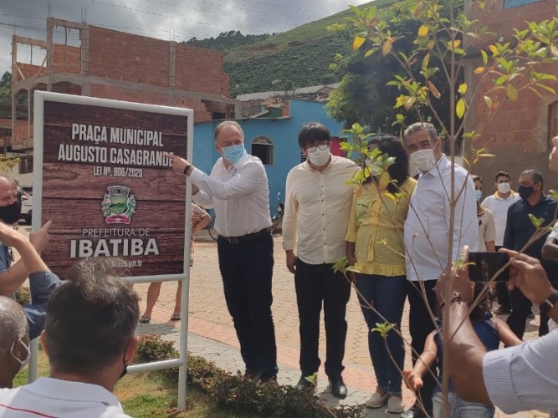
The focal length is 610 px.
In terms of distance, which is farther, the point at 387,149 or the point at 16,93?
the point at 16,93

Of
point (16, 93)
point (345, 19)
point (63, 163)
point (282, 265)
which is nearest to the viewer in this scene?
point (345, 19)

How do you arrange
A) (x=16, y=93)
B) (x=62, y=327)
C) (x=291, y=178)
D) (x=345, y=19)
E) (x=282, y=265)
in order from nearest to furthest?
1. (x=62, y=327)
2. (x=345, y=19)
3. (x=291, y=178)
4. (x=282, y=265)
5. (x=16, y=93)

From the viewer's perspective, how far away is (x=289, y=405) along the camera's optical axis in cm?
388

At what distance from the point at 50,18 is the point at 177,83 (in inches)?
283

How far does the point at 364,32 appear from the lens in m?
2.19

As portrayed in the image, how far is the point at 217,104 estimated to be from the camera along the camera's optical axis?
35200 millimetres

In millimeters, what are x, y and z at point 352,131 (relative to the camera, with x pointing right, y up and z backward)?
(272, 286, -2243)

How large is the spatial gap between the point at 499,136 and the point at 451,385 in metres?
10.9

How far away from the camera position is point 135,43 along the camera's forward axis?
3176cm

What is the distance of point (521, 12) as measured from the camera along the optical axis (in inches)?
475

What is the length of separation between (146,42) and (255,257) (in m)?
30.1

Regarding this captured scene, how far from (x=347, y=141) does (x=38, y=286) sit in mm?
1474

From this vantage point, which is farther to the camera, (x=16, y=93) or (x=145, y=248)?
(x=16, y=93)

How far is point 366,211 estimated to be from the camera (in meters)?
2.65

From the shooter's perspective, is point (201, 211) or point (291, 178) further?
point (201, 211)

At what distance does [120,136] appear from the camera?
156 inches

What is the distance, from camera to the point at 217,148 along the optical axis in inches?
182

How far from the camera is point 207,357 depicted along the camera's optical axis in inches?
222

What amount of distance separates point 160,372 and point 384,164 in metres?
3.69

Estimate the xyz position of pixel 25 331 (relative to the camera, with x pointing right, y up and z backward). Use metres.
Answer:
(-0.83, -0.40, -2.00)

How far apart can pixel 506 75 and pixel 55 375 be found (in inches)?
62.0

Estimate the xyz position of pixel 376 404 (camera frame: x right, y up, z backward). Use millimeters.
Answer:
(663, -1334, -4142)
